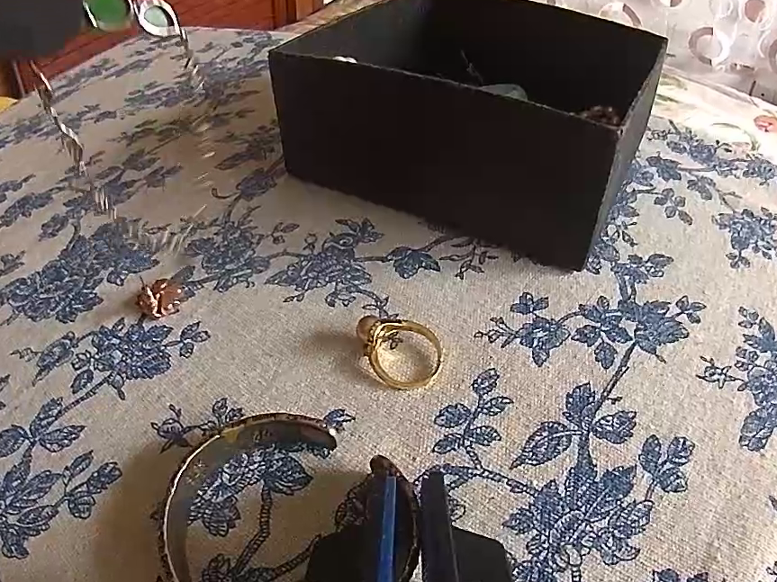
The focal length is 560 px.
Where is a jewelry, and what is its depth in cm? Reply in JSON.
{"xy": [373, 329], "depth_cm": 15.6}
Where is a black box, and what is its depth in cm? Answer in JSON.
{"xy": [398, 127], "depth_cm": 17.6}
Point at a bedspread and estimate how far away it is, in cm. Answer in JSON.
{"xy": [768, 431], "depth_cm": 14.3}
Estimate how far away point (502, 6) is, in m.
0.234
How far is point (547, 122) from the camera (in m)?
0.148
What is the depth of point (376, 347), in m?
0.156
